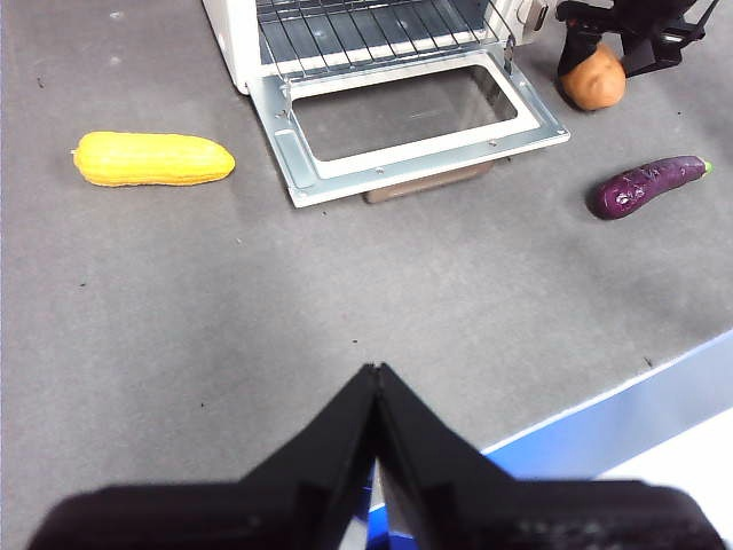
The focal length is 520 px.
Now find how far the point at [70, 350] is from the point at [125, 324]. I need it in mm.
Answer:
43 mm
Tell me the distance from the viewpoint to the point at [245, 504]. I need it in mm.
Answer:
55 mm
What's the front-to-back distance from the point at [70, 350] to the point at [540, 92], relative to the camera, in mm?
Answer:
206 mm
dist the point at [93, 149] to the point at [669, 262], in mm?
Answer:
557 mm
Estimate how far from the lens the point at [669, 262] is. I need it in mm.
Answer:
530 mm
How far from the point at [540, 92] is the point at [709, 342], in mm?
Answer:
331 mm
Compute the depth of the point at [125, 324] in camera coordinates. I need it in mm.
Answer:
430 mm
